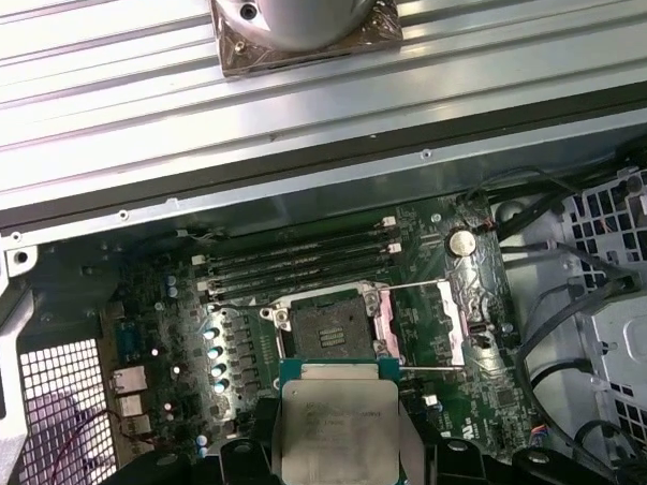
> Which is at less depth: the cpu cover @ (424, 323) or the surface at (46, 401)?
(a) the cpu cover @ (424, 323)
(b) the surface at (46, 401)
b
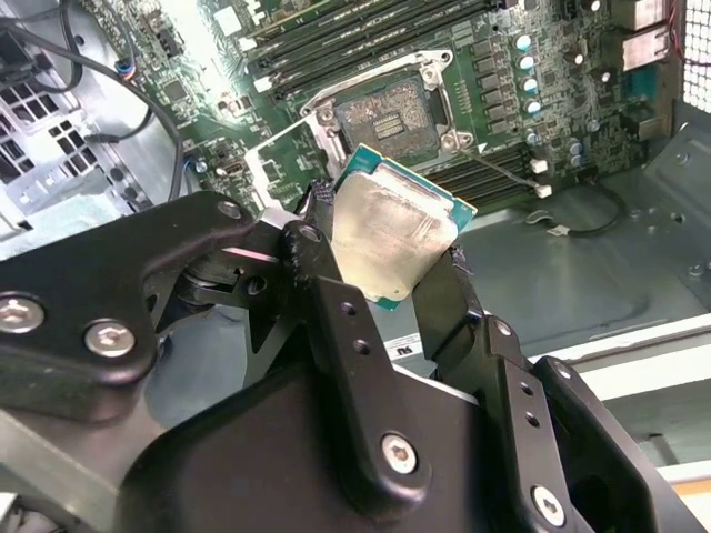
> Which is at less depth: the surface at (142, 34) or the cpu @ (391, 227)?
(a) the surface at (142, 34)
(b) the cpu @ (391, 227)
b
